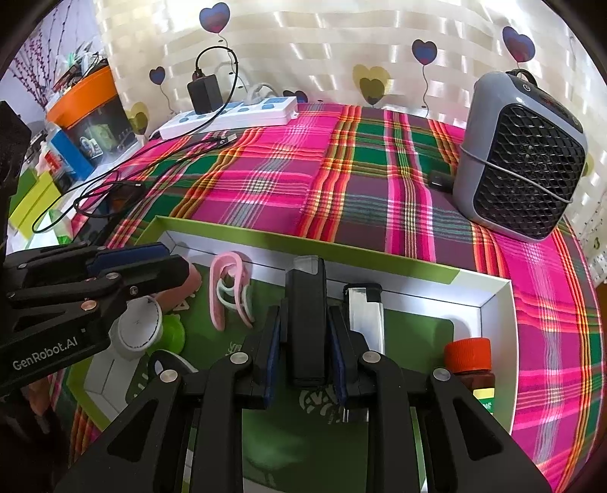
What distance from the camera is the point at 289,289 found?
4.47 inches

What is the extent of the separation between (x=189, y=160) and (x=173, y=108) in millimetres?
291

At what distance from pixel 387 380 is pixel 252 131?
32.3 centimetres

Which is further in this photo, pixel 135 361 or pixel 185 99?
pixel 185 99

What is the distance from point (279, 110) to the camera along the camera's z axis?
280mm

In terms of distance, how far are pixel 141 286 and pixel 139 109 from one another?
0.455 metres

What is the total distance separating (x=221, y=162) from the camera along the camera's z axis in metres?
0.248

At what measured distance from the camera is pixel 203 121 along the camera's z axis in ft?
1.015

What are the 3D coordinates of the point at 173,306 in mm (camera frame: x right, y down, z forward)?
(-86, 35, 137)

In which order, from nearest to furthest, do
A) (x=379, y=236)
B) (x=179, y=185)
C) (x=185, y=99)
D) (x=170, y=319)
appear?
(x=170, y=319)
(x=379, y=236)
(x=179, y=185)
(x=185, y=99)

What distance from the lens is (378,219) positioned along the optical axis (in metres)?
0.172

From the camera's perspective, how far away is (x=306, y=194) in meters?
0.194

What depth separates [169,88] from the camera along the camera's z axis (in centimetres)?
35.5

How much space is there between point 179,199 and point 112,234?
0.095 meters

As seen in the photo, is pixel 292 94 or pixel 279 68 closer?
pixel 279 68

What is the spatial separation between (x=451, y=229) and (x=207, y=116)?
376 millimetres

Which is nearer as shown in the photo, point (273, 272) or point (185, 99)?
point (273, 272)

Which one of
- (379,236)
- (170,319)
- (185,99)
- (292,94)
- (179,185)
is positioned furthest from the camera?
(185,99)

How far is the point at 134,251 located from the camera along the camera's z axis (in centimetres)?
11.9

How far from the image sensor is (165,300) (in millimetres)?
130

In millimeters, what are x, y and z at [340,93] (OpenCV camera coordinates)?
(66, -274, 327)

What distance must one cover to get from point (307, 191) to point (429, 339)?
5.83 inches

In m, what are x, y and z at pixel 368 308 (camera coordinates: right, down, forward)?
(0.036, 0.029, 0.119)
